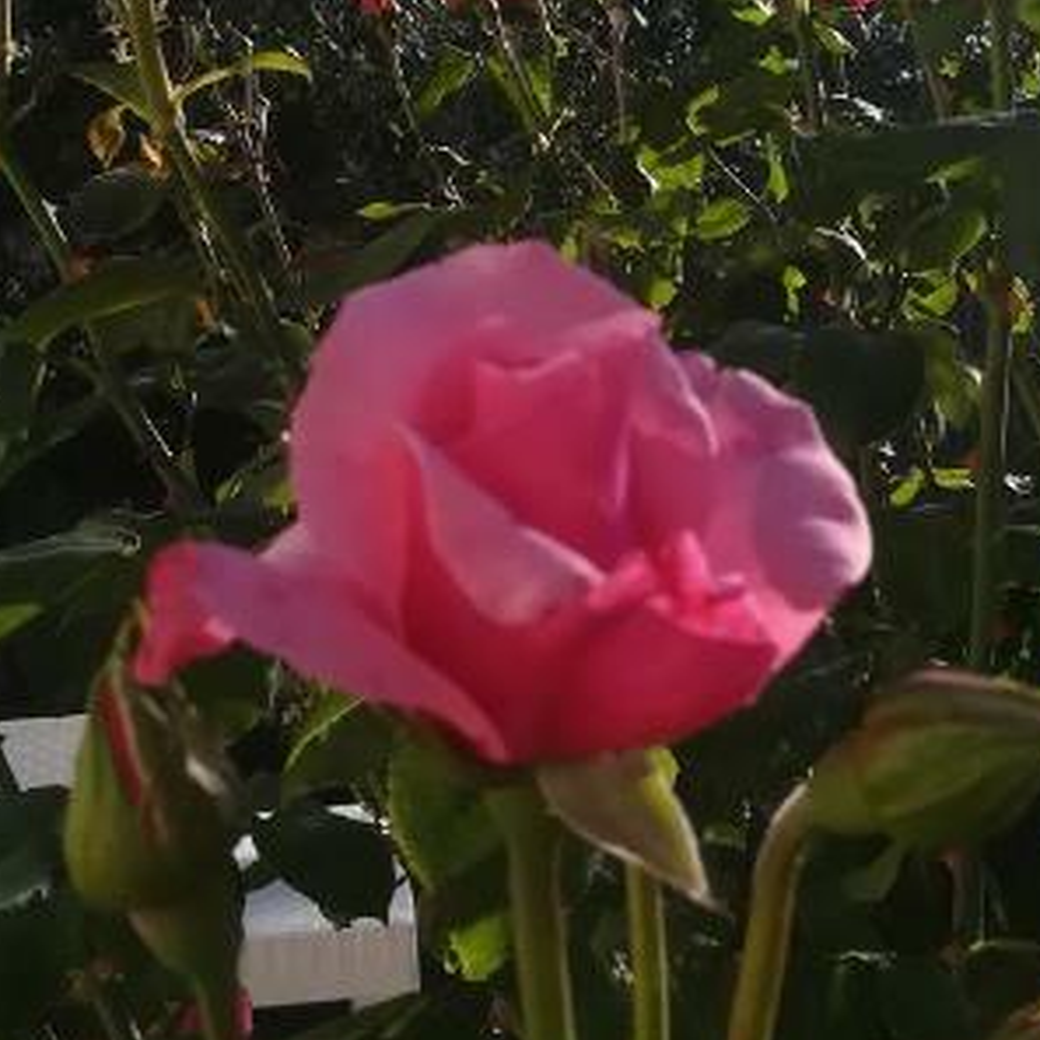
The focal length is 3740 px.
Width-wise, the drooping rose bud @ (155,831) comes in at 1.0 inches.
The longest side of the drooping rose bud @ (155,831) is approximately 1.8 inches.
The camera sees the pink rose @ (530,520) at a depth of 19.7 inches.
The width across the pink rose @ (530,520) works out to 3.7 inches.
